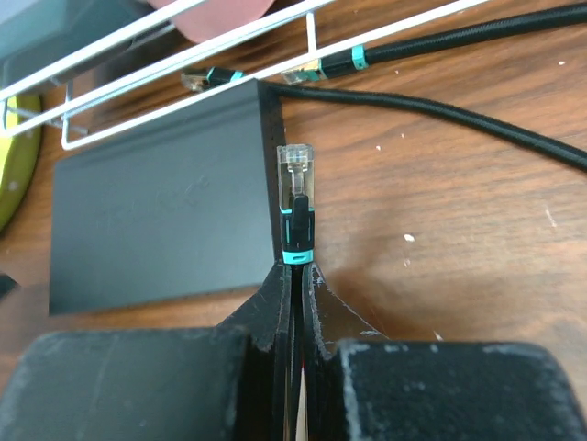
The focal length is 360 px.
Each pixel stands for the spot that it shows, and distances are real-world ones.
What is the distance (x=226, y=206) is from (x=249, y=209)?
1.4 cm

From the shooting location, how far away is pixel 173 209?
0.185 metres

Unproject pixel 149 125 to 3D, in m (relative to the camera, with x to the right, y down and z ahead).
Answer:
(-0.085, -0.057, 0.203)

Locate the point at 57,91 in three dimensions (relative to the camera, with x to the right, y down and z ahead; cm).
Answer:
(-19.9, -11.0, 29.1)

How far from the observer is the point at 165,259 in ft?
0.597

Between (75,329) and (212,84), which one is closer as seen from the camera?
(212,84)

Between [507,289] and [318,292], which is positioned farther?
[507,289]

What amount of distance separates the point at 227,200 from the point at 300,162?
5.4cm

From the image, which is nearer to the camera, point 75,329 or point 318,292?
point 318,292

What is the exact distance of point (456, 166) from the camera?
152 mm

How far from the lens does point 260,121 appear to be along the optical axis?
169mm

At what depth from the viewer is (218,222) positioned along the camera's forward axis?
6.72 inches

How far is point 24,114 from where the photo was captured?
0.232 metres

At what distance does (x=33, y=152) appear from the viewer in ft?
0.928

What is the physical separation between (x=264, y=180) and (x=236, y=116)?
0.039 m

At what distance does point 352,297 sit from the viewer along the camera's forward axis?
0.533ft

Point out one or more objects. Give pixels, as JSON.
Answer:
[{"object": "clear plug", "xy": [298, 188]}]

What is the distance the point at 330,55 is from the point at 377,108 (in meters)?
0.034
